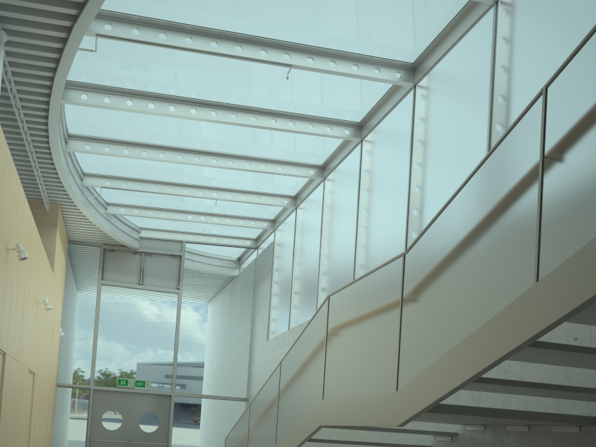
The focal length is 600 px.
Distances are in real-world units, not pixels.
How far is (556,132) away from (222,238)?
44.5 feet

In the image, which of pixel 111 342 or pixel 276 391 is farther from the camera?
pixel 111 342

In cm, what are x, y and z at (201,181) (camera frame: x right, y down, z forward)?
(-191, -78, 1265)

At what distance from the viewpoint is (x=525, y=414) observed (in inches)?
165

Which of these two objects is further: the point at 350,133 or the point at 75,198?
the point at 75,198

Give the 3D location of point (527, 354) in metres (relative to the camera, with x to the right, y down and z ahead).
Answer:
(1.31, 0.73, 3.42)

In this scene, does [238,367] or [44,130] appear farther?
[238,367]

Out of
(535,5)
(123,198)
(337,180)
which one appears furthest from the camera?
(123,198)

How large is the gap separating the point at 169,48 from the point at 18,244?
9.49 feet

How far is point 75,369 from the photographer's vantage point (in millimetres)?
14207

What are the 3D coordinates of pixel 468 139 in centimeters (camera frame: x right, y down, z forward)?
(184, -84, 717)

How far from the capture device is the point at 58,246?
1269cm

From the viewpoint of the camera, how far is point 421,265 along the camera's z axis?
422cm

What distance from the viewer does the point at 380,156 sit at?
9.51 meters

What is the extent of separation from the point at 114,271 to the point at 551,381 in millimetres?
12337

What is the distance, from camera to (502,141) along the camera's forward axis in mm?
3628

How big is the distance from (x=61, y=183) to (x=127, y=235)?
12.5 ft

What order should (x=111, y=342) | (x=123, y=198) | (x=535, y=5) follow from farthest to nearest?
1. (x=111, y=342)
2. (x=123, y=198)
3. (x=535, y=5)

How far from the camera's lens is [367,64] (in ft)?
28.4

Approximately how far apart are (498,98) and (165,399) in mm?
10985

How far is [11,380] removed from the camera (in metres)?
7.35

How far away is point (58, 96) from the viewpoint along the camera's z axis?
829 centimetres

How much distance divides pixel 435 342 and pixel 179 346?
12.2 m
